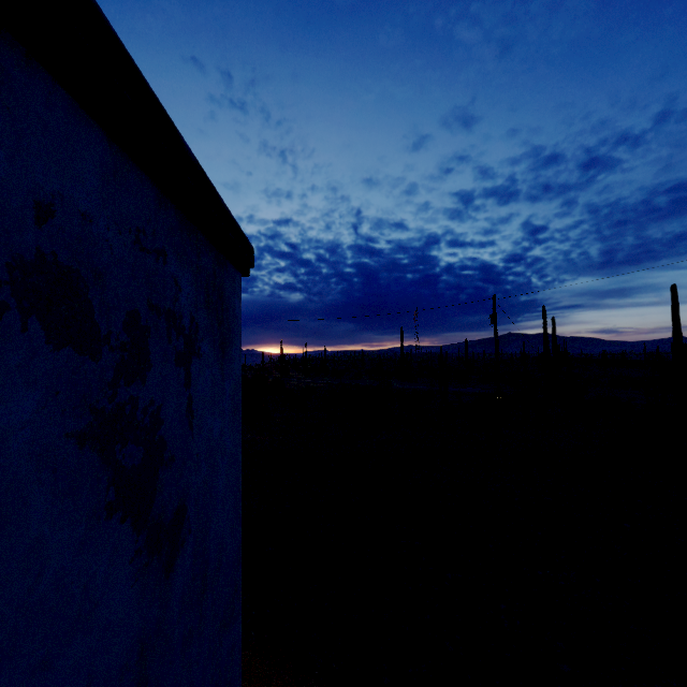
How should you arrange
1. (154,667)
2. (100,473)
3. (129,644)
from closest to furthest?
(100,473), (129,644), (154,667)

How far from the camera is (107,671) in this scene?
113 centimetres

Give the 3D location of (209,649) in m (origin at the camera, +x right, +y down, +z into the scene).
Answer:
(-0.80, 1.84, 2.06)

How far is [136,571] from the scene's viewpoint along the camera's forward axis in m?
1.30

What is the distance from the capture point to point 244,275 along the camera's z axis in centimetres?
298

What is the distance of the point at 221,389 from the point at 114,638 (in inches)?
54.3

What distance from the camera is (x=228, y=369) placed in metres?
2.51

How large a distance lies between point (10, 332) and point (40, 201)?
0.35 meters

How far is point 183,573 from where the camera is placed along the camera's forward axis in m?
1.70

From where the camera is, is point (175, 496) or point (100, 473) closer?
point (100, 473)

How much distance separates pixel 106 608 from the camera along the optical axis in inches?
44.3

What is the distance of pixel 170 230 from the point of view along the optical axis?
162 centimetres

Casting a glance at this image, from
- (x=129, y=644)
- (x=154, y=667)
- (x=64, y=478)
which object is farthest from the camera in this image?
(x=154, y=667)

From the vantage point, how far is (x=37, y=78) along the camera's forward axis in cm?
88

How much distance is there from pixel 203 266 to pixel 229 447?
1.30 m

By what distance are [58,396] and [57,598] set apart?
0.54 meters

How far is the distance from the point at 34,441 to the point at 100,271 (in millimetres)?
547

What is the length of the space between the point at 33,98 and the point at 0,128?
16 cm

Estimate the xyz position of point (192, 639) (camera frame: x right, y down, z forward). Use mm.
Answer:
(-795, 1558, 1810)

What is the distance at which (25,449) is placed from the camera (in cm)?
83

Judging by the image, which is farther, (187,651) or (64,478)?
(187,651)

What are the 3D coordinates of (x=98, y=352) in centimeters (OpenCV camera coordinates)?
(-79, 3, 110)

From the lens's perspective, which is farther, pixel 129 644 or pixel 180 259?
pixel 180 259
